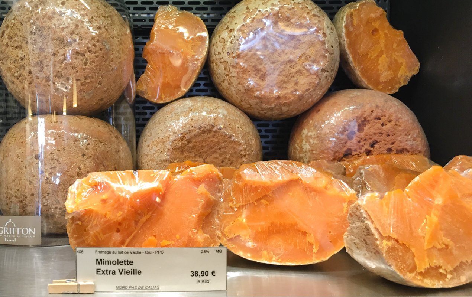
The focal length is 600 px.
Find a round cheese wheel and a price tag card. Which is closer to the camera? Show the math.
Round cheese wheel: at (356, 129), depth ~ 85.7 cm
Price tag card: at (152, 269), depth ~ 60.9 cm
Compare the depths: 60.9 < 85.7
Answer: price tag card
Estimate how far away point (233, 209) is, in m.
0.681
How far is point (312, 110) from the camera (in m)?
0.913
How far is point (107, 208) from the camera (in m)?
0.643
